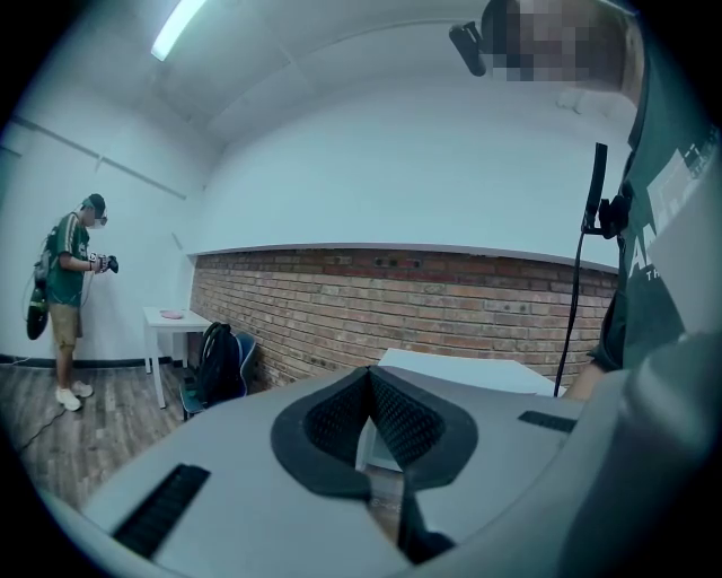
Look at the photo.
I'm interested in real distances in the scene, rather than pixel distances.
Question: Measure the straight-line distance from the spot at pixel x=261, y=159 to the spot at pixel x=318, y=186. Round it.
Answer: 0.92m.

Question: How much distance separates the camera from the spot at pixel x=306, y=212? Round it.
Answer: 0.92m.

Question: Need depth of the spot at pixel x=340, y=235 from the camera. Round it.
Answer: 0.82m.

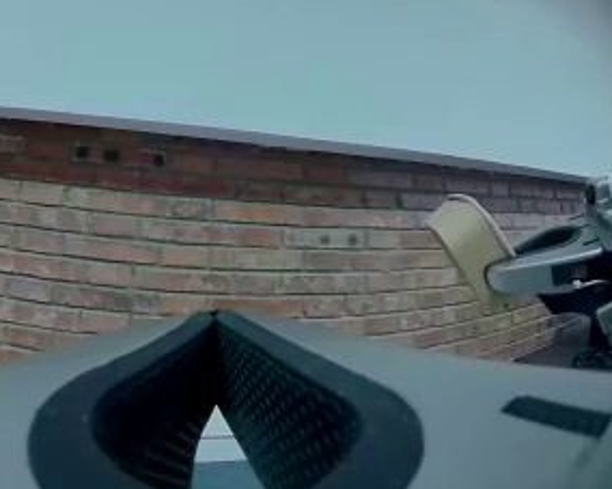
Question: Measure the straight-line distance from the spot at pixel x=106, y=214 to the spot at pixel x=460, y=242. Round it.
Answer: 0.70m.

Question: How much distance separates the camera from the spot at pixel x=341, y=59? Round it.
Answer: 0.78m.

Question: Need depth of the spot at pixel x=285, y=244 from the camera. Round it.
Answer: 0.86m.

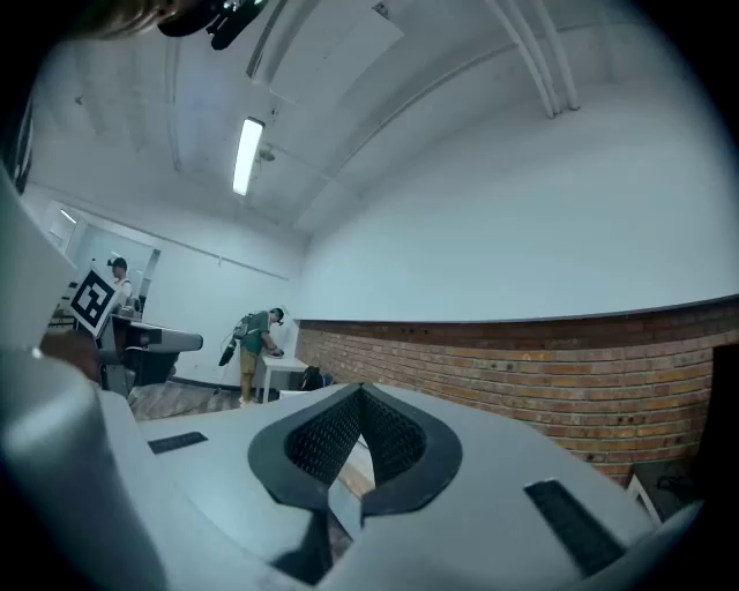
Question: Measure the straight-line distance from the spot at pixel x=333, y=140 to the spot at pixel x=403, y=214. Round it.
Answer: 1.26m.

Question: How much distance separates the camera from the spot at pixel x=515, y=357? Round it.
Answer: 0.71m.

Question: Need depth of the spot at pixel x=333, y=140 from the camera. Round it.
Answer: 1.58m.

